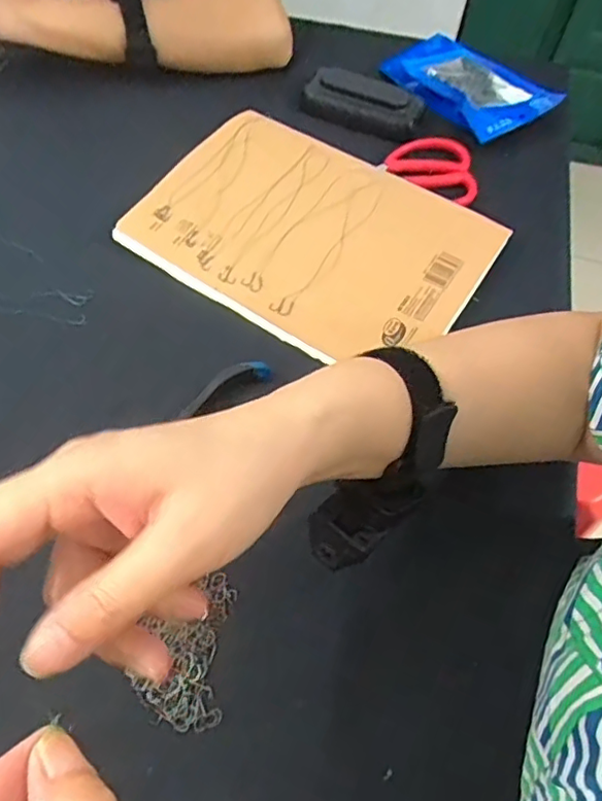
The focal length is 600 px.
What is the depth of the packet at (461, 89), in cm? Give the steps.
Endpoints: (381, 67), (565, 97)
Actual size ~ 17.9 cm
Apparent size = sqrt((565 - 381)**2 + (97 - 67)**2) = 186 px
Depth = focal length * actual size / apparent size = 600 * 17.9 / 186 = 57.7 cm
